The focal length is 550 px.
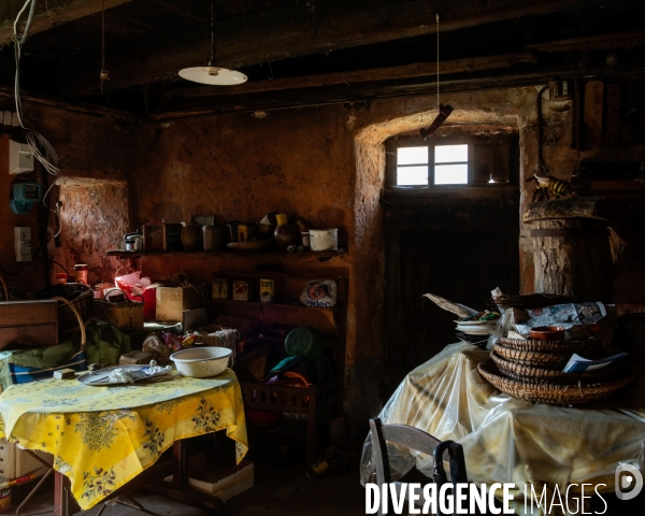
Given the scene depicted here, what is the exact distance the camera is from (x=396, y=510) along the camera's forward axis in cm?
209

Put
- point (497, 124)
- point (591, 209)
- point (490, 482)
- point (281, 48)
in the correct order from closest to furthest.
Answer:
point (490, 482) < point (591, 209) < point (281, 48) < point (497, 124)

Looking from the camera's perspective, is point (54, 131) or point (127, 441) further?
point (54, 131)

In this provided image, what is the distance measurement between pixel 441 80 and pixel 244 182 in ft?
6.61

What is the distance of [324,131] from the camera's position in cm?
487

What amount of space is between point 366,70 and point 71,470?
11.3 feet

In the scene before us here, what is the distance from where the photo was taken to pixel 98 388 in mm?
3041

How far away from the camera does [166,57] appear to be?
4.12 m

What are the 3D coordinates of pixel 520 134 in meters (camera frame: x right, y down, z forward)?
(1.49, -0.93, 4.18)

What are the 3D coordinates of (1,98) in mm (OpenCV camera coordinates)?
(-2596, -1291, 4488)

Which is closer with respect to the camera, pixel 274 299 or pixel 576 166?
pixel 576 166

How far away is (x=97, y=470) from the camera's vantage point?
2.53 meters

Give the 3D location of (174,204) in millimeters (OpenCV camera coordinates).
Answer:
(-1484, -534, 5570)

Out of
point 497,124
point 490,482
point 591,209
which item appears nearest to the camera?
point 490,482

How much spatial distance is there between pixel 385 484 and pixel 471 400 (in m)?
0.72

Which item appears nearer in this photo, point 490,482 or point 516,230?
point 490,482

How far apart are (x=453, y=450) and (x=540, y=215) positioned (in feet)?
6.14

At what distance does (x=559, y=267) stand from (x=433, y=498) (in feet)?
5.75

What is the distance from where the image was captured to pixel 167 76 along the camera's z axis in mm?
4215

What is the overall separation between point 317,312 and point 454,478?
10.6 ft

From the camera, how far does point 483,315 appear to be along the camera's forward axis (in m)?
3.22

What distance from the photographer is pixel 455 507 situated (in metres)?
1.79

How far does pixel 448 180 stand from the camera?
5.02m
